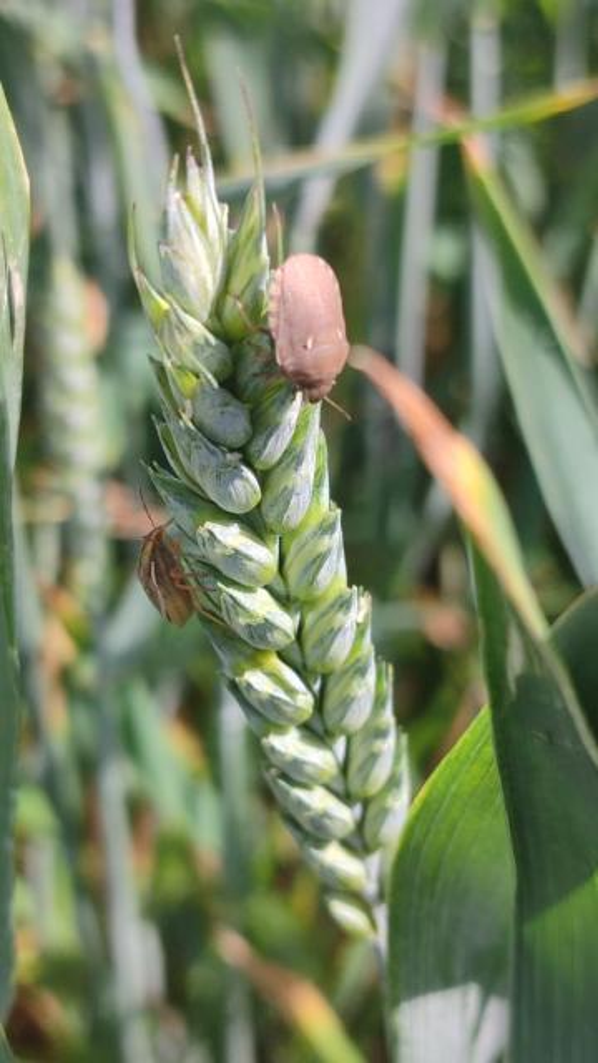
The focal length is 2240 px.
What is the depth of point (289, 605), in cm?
18.3
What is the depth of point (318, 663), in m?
0.18
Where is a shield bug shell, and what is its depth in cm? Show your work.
Pixel: (308, 324)
Edge pixels: (299, 254), (318, 401)
Apparent size = sqrt((318 - 299)^2 + (401 - 254)^2) = 148 px
Physical size ≈ 1.2 cm
Depth = focal length * physical size / apparent size = 2240 * 1.2 / 148 = 18.2 cm
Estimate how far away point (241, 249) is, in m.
0.17
